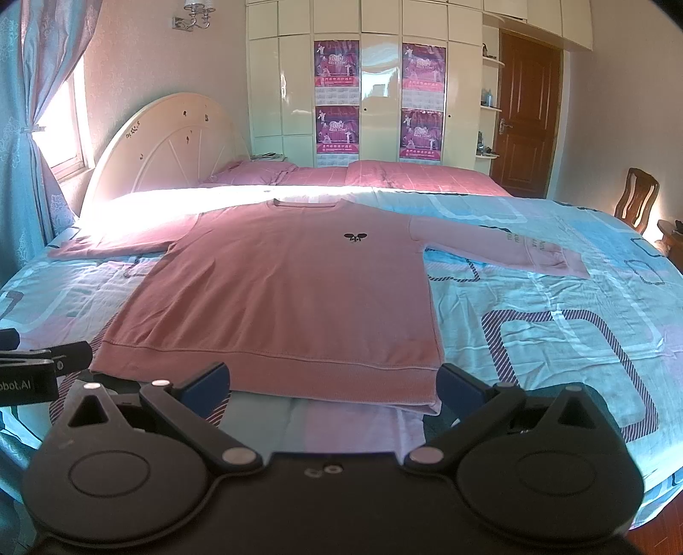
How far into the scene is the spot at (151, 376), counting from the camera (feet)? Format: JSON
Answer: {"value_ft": 1.1}
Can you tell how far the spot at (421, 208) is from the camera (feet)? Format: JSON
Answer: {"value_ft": 2.5}
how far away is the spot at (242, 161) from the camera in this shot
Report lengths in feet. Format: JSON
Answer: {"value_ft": 7.7}
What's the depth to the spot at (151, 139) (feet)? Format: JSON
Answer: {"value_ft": 4.0}
